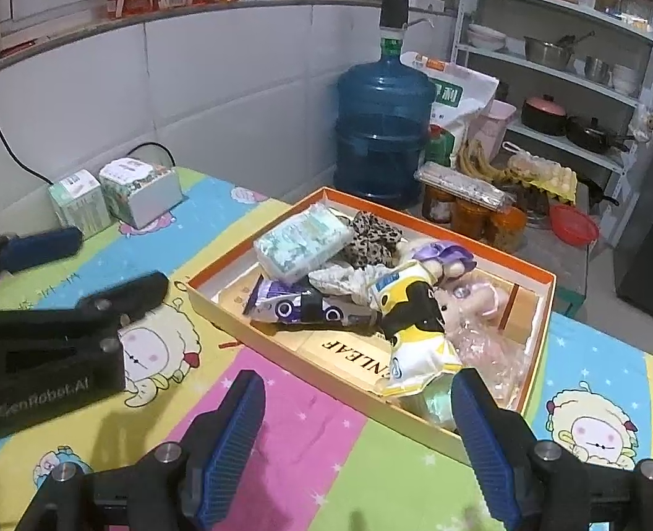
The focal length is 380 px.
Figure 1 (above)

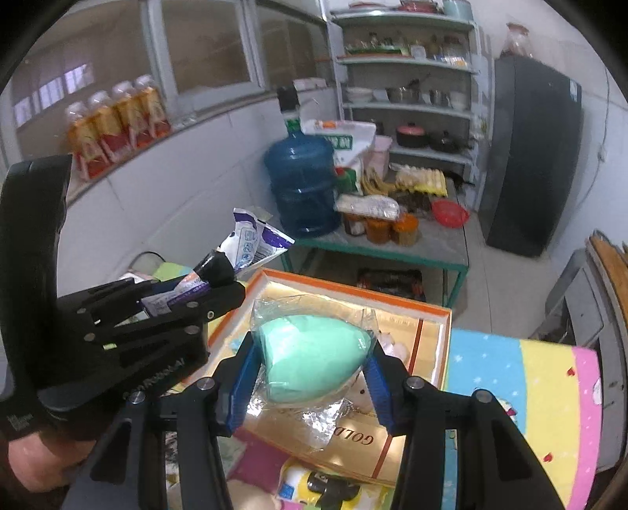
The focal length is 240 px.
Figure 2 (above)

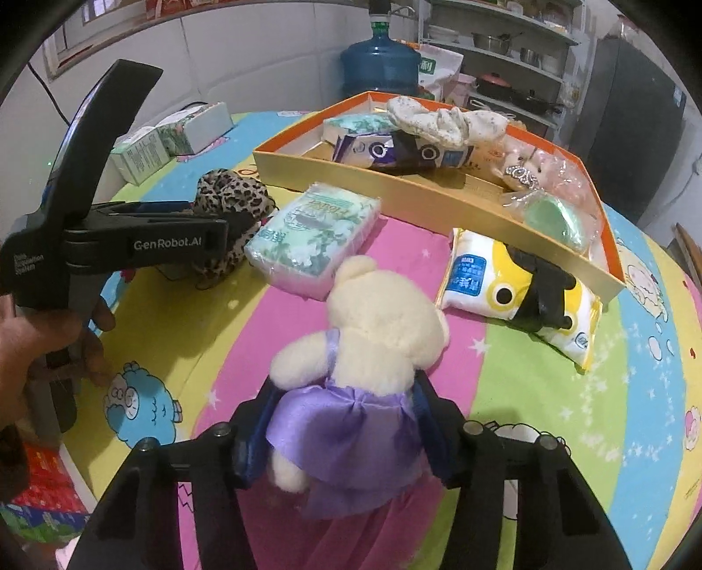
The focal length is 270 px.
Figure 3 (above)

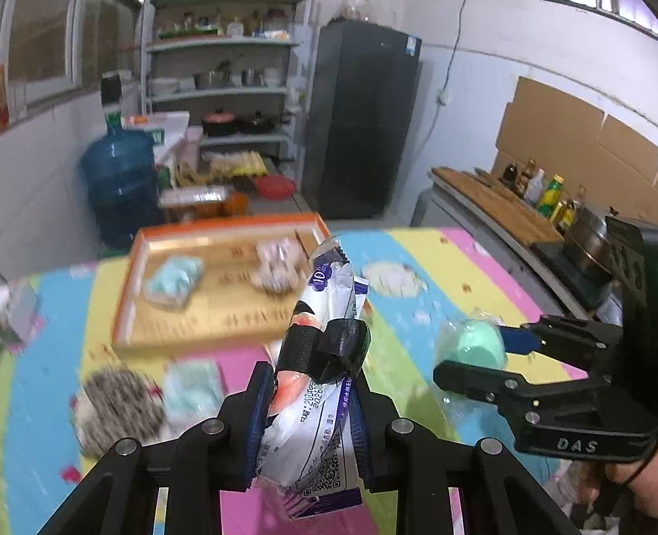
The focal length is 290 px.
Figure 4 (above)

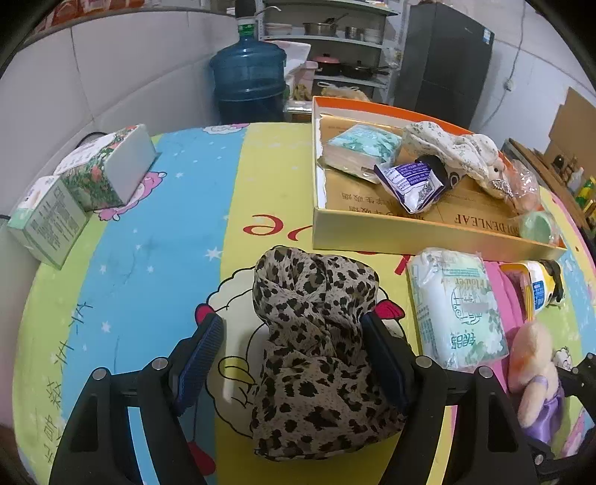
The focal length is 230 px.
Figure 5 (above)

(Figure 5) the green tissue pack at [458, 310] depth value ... 93mm
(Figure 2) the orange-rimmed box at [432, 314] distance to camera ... 291mm
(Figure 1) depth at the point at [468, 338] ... 266mm
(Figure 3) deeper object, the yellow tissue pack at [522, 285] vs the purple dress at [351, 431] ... the yellow tissue pack
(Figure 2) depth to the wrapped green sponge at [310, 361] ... 94mm
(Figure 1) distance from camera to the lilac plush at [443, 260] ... 313mm
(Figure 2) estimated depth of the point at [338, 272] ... 1456mm
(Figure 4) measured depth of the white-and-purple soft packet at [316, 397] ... 91mm
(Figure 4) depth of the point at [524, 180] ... 1224mm
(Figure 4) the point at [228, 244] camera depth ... 441mm
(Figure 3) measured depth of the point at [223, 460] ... 64mm
